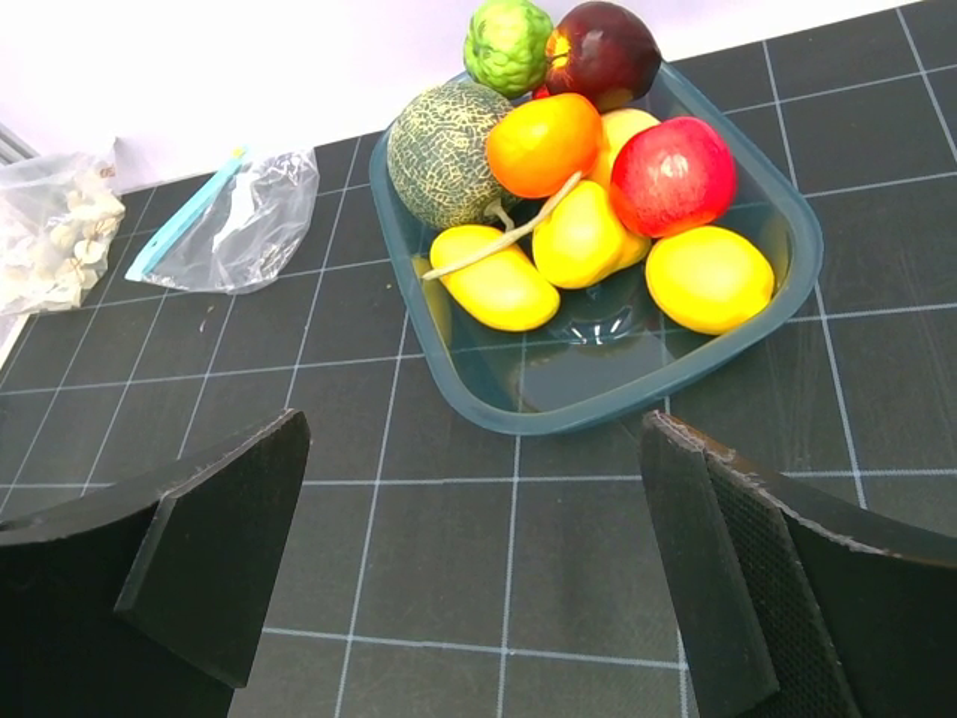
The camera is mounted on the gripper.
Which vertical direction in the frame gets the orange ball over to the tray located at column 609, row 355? Down.
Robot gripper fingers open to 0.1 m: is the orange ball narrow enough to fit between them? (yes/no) Yes.
